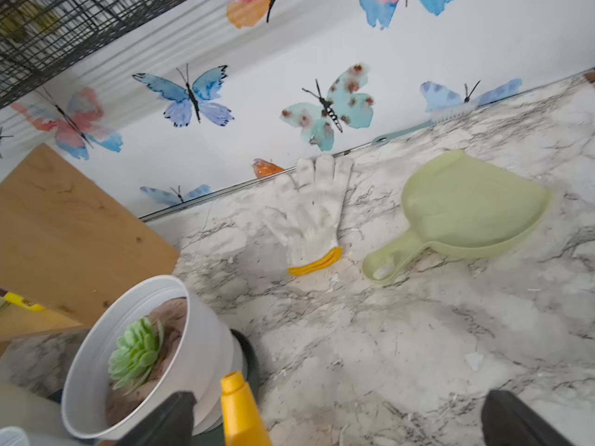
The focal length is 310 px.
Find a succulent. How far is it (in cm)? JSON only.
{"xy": [133, 359], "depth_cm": 25.8}
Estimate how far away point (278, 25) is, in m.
0.41
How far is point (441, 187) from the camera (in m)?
0.38
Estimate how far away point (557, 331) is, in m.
0.26
